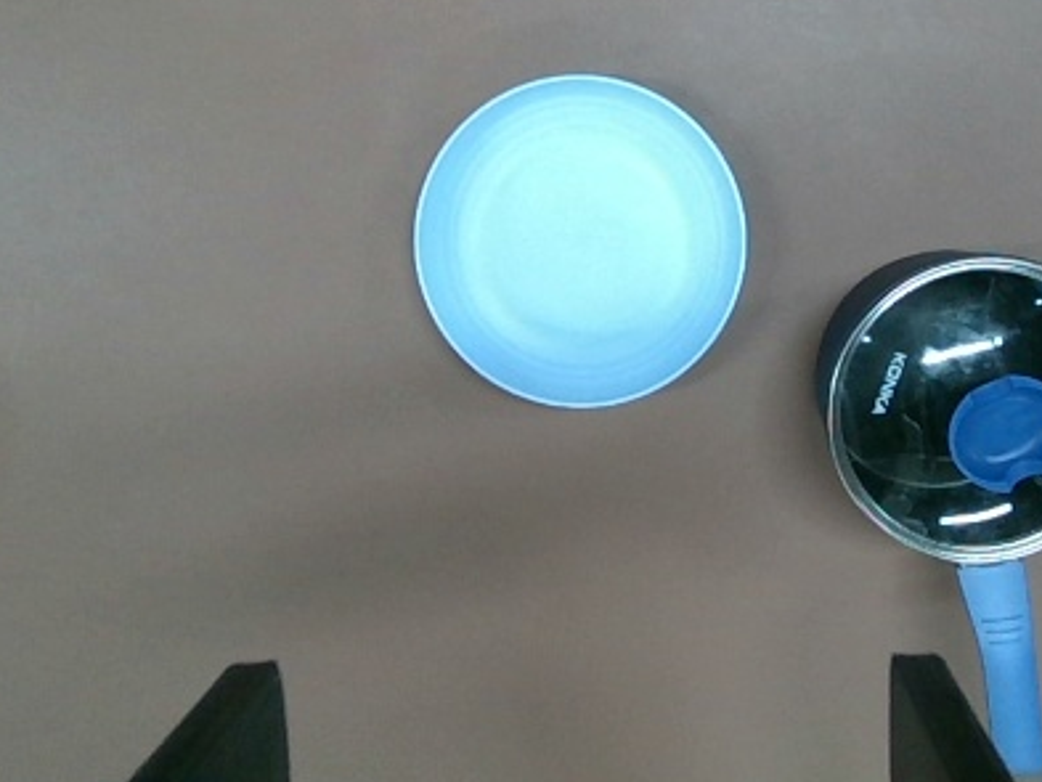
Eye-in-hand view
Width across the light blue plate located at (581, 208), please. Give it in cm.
Approximately 20 cm.
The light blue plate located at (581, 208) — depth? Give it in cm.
Approximately 63 cm.
